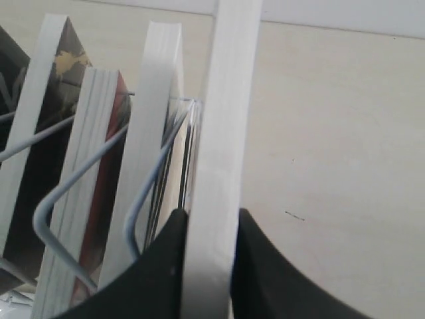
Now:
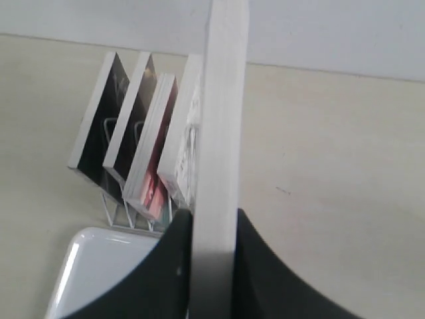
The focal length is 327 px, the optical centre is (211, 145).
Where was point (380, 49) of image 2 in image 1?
out of view
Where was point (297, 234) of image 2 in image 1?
[316, 279]
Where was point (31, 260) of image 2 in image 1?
out of view
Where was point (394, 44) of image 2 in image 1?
out of view
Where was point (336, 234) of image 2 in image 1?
[370, 275]
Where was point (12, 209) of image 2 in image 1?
out of view
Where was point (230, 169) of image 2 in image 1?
moved
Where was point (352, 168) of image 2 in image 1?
[388, 177]
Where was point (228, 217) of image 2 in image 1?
moved
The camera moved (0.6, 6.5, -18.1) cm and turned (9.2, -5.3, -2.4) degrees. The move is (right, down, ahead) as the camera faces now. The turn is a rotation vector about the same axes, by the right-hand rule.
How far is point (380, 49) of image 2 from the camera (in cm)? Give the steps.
Match in image 1: out of view, so can't triangulate
Depth ≈ 51.7 cm
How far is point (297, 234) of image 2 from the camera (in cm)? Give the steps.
Match in image 1: (316, 279)
Lens distortion: small
Corrected for the turn = (316, 279) rotated by (-9.2, 5.3, 2.4) degrees = (354, 357)
Disparity in y = 357 - 234 = 123 px
Pixels from centre = 357 - 145 = 212 px
Depth = (focal length * move down - pixels from centre * move ahead) / disparity = (327 * 6.5 - 212 * (-18.1)) / 123 = (2125.5 - (-3837.2)) / 123 = 5962.7 / 123 = 48.5 cm
